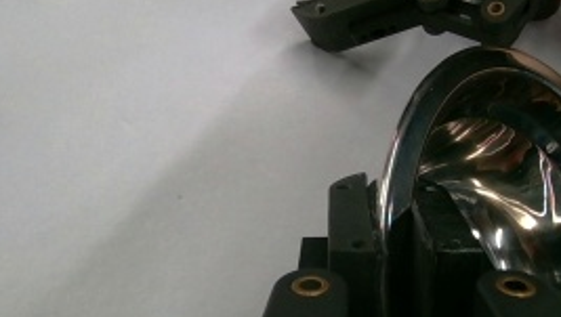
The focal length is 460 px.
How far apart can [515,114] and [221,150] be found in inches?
4.27

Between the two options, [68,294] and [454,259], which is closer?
[454,259]

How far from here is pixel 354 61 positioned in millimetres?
182

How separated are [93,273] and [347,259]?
7.9 centimetres

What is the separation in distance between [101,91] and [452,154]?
0.392 feet

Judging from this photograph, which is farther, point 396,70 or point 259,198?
point 396,70

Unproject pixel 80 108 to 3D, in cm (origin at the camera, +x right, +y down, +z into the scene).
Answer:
(-5.7, -1.4, 14.4)

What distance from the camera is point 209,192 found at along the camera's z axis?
0.474 feet

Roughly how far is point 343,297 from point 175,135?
0.10 m

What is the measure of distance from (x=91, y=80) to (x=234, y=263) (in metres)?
0.07

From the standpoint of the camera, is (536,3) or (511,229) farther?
(511,229)

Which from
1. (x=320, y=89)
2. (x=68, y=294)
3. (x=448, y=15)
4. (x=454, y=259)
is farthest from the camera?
(x=320, y=89)

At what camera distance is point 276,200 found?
0.492 ft

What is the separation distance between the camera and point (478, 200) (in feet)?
0.54

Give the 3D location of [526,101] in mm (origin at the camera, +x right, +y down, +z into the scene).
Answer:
(92, -21, 161)

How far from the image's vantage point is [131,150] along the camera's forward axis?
0.14m

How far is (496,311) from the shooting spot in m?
0.06

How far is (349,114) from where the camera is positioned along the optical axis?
6.77 inches

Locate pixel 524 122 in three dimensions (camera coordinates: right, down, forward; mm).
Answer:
(93, -14, 163)

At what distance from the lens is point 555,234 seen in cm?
16.2

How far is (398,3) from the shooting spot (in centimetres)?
15.3

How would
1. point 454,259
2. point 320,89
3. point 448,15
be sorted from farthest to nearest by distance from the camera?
1. point 320,89
2. point 448,15
3. point 454,259
